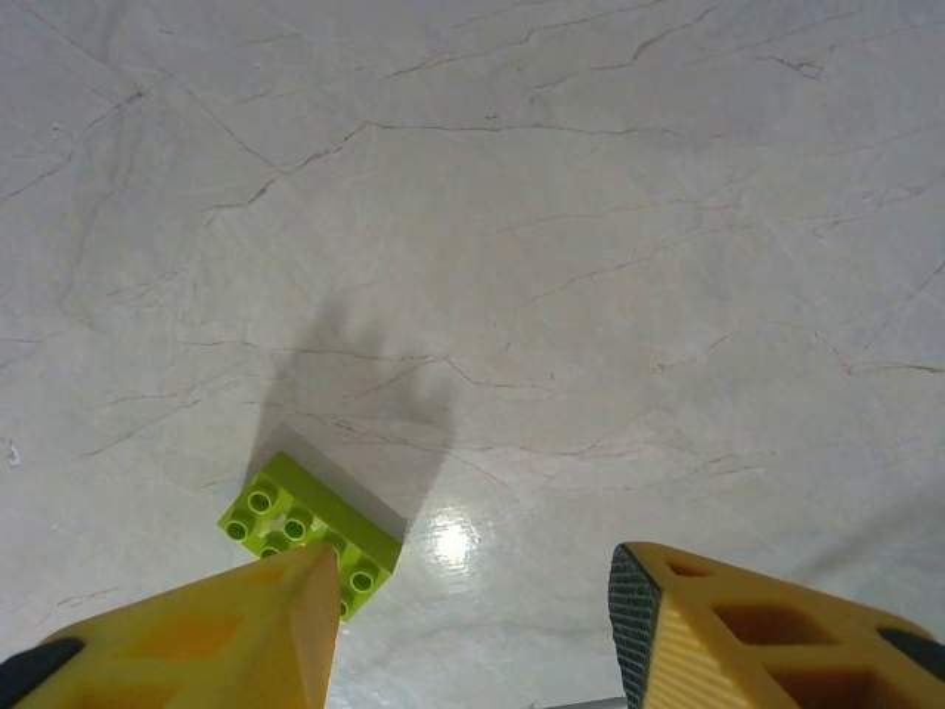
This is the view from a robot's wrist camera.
1. Can you confirm the small lime-green plastic lego brick lies to the right of the end effector?
no
2. how far do the fingers have to go forward to get to the small lime-green plastic lego brick
I need it in centimeters. Number only.
10.0
